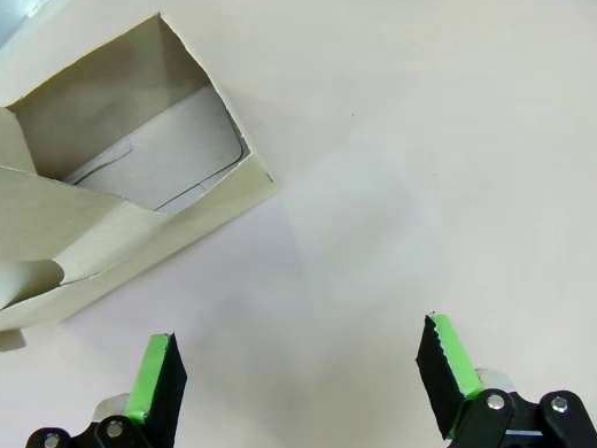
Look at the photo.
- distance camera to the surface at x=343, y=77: 24.5cm
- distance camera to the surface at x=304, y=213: 24.0cm
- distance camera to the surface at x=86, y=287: 20.2cm
